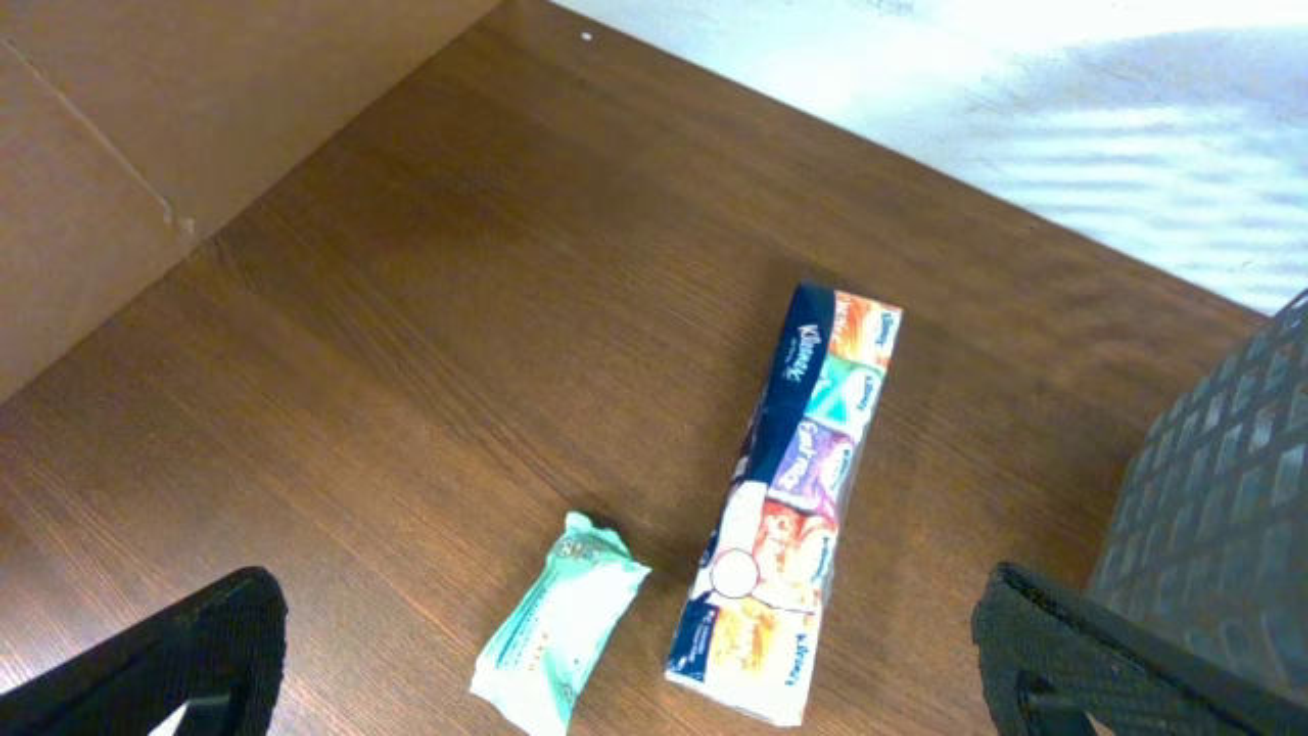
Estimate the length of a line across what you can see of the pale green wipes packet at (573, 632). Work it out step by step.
True span ~ 5.7 cm
Edges: (519, 604), (604, 648)
Apparent span = sqrt((604 - 519)**2 + (648 - 604)**2) = 96 px
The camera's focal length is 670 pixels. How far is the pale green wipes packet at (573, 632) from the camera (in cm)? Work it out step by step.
Depth = focal length * true span / apparent span = 670 * 5.7 / 96 = 39.8 cm
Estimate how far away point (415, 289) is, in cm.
53.2
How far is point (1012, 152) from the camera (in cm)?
52.9
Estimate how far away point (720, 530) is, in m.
0.382
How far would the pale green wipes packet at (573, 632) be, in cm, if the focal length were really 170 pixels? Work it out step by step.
Depth = focal length * true span / apparent span = 170 * 5.7 / 96 = 10.1 cm
